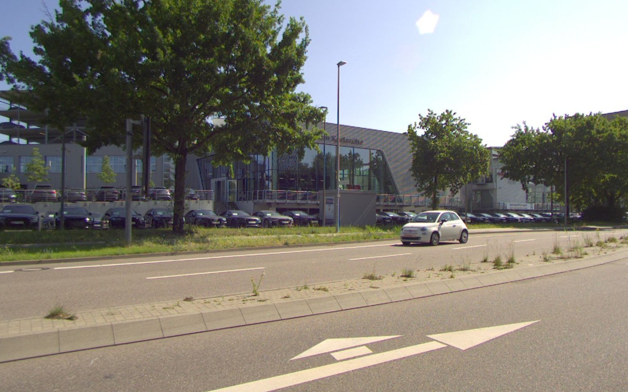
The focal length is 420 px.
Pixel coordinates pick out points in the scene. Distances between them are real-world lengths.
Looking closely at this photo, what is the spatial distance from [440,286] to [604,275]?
14.9 ft

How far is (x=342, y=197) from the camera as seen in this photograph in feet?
103

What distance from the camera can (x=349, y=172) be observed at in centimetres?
7225

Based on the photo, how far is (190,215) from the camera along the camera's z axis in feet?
72.9

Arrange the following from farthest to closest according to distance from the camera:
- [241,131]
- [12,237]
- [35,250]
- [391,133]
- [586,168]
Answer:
[391,133] → [586,168] → [241,131] → [12,237] → [35,250]

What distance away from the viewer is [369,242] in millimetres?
18952

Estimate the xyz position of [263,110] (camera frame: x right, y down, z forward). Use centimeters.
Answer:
(-279, -448, 2292)

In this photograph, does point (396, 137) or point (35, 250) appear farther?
point (396, 137)

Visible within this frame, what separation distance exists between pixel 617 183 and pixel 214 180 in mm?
48338

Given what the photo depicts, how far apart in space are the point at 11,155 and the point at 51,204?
53310mm

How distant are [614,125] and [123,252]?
45.1 m

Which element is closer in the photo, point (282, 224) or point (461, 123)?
point (282, 224)

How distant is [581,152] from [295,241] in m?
35.8

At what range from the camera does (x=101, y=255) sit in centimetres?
1297

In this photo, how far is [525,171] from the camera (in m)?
43.6

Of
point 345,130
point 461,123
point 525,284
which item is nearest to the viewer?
point 525,284

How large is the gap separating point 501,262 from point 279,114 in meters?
15.0

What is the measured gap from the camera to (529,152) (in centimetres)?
4301

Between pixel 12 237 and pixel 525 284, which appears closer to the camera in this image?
pixel 525 284

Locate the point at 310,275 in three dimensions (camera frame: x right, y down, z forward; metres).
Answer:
(-0.09, 1.56, 8.66)

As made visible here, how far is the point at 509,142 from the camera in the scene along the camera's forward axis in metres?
45.9

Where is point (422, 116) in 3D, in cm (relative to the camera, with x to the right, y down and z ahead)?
(875, -620, 3518)

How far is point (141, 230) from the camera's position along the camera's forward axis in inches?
817
